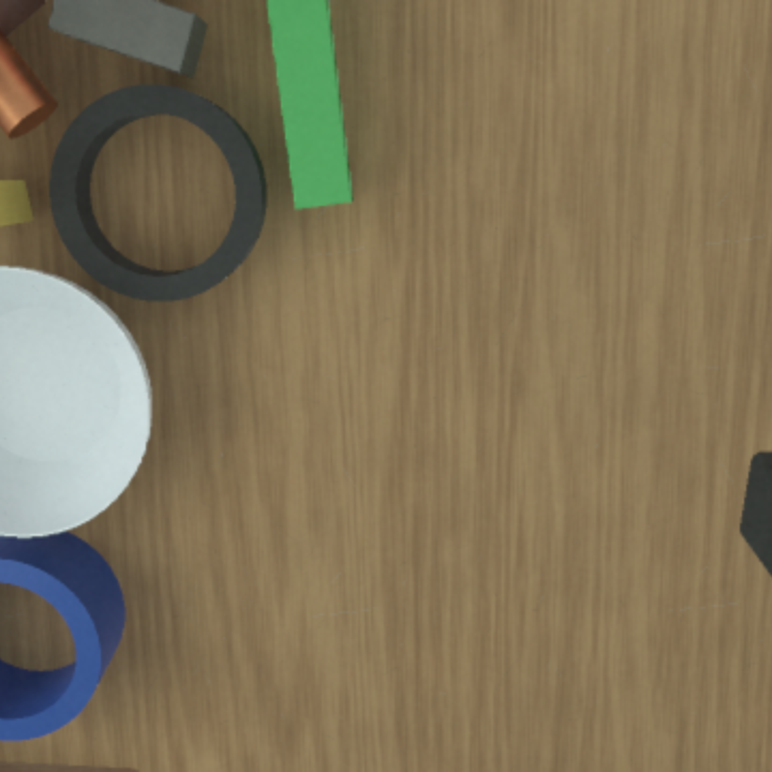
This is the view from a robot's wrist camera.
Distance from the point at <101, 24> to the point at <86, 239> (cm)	9.7
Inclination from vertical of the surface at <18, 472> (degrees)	45
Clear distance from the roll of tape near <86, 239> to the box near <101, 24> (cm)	0.7
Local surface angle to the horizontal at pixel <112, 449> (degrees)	46
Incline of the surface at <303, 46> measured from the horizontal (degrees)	0
